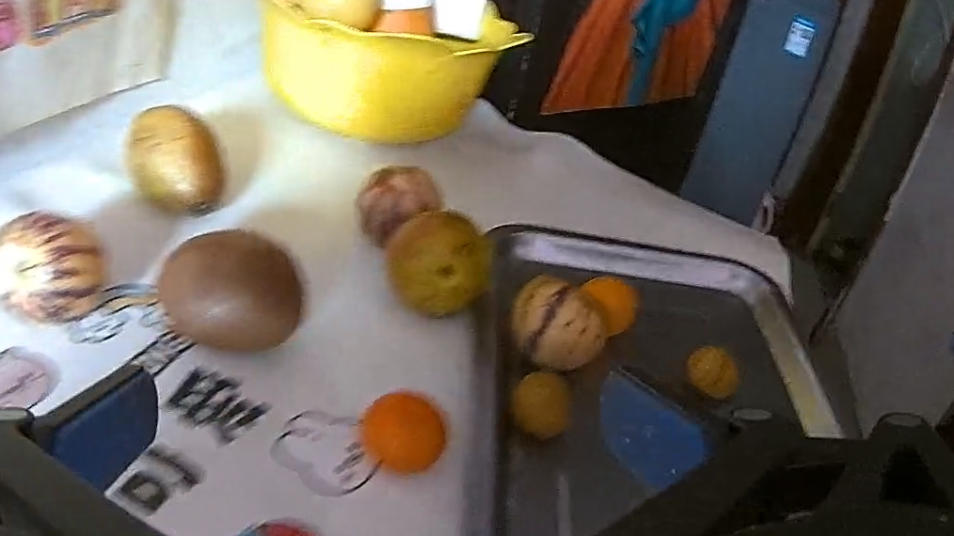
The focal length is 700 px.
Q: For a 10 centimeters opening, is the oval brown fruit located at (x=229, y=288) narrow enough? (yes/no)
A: yes
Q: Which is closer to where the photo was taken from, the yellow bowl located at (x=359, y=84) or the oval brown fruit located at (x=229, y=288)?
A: the oval brown fruit
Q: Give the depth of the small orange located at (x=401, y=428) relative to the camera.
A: 25.1 centimeters
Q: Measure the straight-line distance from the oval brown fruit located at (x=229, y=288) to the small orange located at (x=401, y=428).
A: 8.8 centimeters
